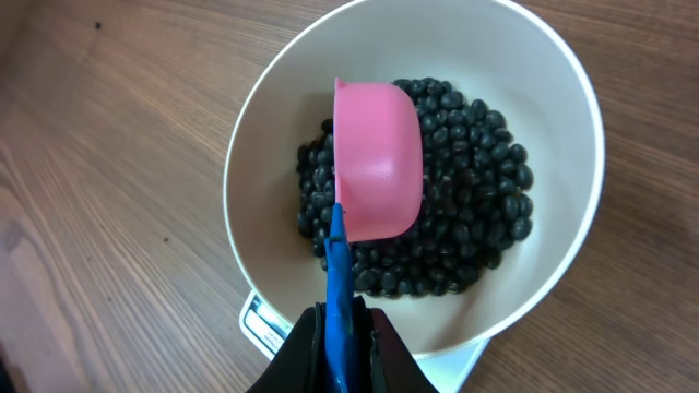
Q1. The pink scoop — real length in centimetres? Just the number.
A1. 6.7

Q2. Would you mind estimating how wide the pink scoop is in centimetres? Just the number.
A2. 3.5

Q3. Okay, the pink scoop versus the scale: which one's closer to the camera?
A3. pink scoop

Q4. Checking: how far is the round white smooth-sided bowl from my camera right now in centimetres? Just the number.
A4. 17.0

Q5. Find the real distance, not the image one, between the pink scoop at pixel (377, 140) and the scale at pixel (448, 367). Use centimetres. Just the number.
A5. 13.8

